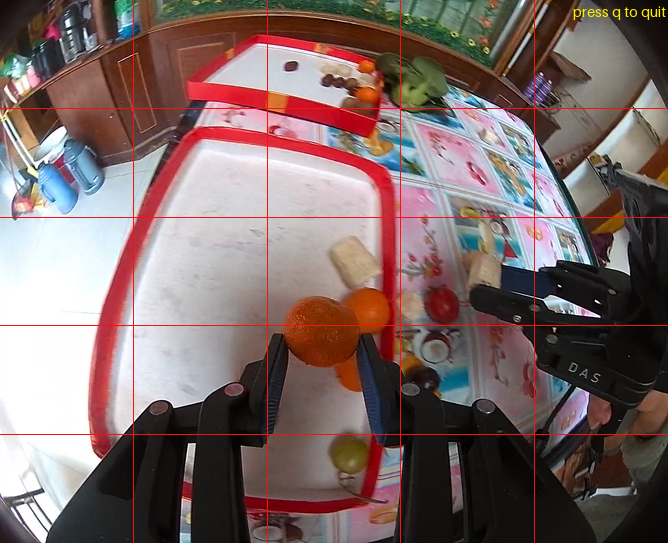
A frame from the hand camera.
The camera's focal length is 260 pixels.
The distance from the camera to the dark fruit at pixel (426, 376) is 17.7 cm.
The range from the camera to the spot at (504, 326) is 23.1 cm.
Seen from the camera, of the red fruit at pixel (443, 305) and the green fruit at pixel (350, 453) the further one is the red fruit.
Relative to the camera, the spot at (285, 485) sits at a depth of 14.0 cm.
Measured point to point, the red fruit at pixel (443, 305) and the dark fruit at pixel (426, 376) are 6.2 cm apart.
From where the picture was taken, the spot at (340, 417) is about 17.0 cm away.
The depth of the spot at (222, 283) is 18.6 cm.
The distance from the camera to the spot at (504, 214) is 29.9 cm.
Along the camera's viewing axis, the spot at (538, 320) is 10.2 cm out.
